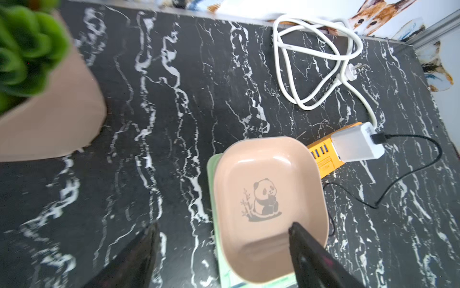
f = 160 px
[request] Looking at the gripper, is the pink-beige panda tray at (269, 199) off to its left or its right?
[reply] Right, that's it.
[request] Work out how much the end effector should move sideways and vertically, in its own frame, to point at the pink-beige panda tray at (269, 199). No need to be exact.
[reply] Shift 6 cm right and 8 cm down.
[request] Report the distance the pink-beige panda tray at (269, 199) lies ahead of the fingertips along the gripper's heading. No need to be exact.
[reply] Something like 10 cm.
